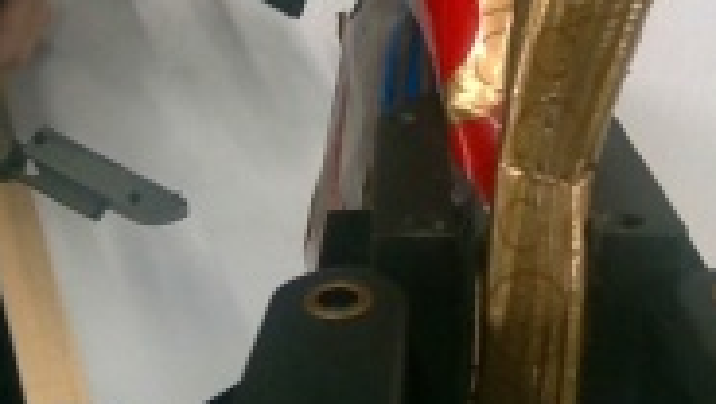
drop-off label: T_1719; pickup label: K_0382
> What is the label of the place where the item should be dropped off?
T_1719
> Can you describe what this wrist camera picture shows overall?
Dark mechanical parts fill the lower part of the view, with a shiny gold wrapped strip and a red, white and blue item among them. Behind them is a pale surface, with a grey bracket-like piece and a light wooden edge on the left. The picture is rather blurry.
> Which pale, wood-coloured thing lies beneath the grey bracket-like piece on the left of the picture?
A light wooden strip or edge
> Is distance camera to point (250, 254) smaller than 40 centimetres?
Yes
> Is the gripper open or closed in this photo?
It's hard to tell from this view
